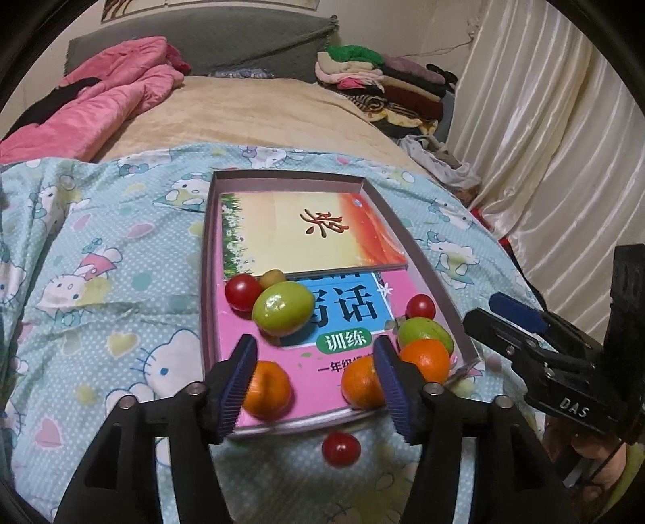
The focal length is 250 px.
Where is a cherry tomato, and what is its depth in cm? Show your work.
Location: (243, 292)
Edge pixels: (232, 309), (250, 275)
Apparent span = sqrt((250 - 232)^2 + (309 - 275)^2) = 38 px
True span ≈ 3.1 cm
Distance from the camera = focal length * true span / apparent span = 250 * 3.1 / 38 = 20.4 cm
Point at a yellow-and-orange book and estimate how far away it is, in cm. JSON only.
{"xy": [290, 230], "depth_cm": 26.7}
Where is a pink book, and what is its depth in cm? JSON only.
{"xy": [278, 355], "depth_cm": 18.5}
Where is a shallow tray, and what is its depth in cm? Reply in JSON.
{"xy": [208, 258], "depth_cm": 20.7}
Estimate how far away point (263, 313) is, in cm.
17.2
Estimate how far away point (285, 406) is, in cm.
14.4
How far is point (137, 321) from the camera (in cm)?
16.9
